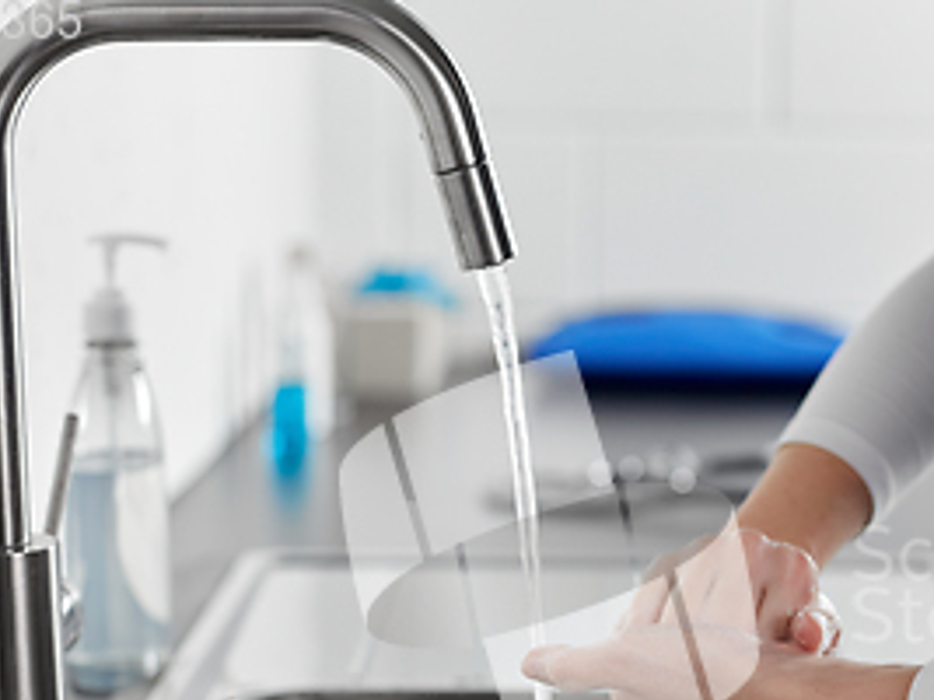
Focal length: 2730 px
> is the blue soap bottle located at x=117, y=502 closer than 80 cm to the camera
no
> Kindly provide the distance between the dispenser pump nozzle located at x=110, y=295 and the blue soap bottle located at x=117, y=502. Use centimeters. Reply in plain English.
About 8.5 cm, straight-line.
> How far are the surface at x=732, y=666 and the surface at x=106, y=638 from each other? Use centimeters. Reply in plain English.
Around 30.8 cm.
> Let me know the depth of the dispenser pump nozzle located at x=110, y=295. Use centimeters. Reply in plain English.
112.0 cm or so.
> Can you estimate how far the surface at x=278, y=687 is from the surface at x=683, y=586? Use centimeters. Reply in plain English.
Estimated: 21.8 cm.
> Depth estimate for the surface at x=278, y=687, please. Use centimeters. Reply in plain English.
I'd estimate 114.0 cm.
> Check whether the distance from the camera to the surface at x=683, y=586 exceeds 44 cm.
yes
